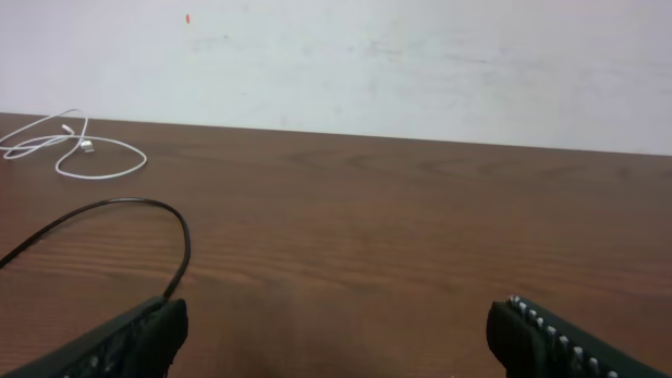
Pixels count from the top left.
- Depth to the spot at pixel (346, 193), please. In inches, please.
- 18.0in.
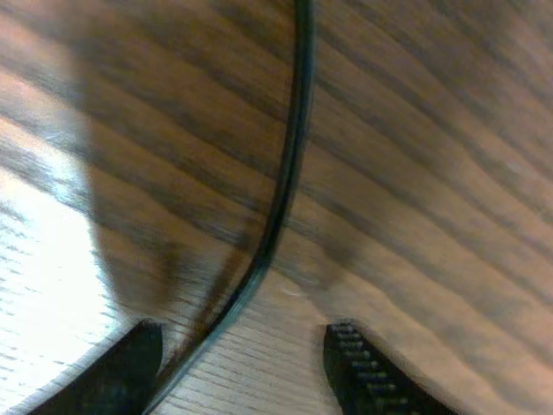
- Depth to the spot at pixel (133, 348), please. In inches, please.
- 2.9in.
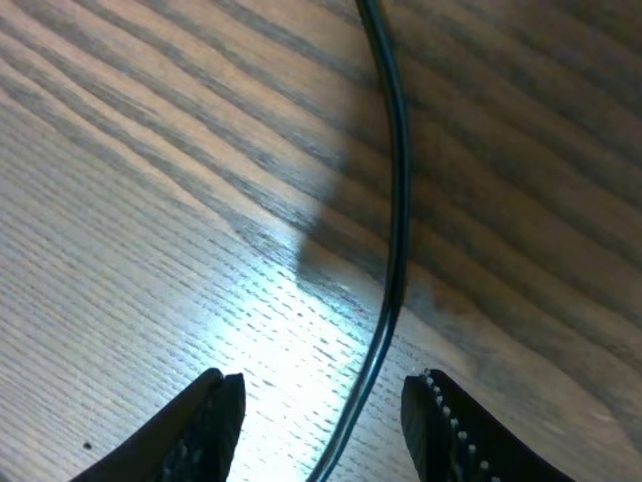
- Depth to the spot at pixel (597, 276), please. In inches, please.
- 4.4in.
